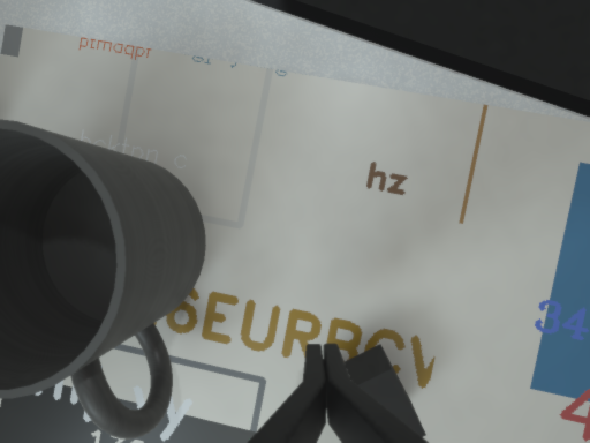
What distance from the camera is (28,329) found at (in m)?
0.167

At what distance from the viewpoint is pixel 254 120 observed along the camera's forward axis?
0.642 ft

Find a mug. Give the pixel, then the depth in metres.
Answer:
(80, 269), 0.201 metres

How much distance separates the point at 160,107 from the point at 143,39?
0.124 feet

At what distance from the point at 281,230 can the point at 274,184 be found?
2.4 centimetres

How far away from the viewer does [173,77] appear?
0.199 metres

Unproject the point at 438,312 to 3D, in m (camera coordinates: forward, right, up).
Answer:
(0.190, 0.072, -0.046)

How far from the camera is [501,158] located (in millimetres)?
186

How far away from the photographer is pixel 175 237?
160 mm

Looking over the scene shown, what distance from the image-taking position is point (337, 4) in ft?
2.683

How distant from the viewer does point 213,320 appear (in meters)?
0.199

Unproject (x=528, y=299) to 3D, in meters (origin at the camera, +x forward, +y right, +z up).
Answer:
(0.186, 0.116, -0.038)

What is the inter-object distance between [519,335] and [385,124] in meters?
0.124

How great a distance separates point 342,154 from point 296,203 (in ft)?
0.113

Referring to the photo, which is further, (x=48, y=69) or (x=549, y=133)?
(x=48, y=69)

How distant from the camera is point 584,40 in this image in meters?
0.645
